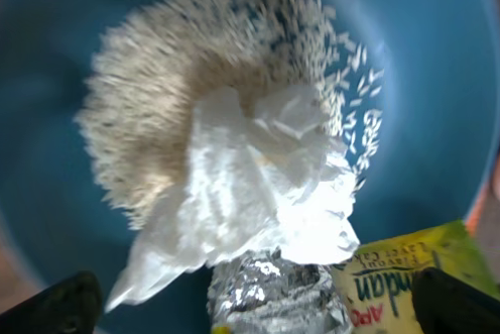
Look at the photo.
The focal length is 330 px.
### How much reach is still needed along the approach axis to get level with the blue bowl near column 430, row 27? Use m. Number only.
0.098

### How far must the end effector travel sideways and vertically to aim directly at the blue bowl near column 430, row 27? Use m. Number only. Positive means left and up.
-0.083, 0.065

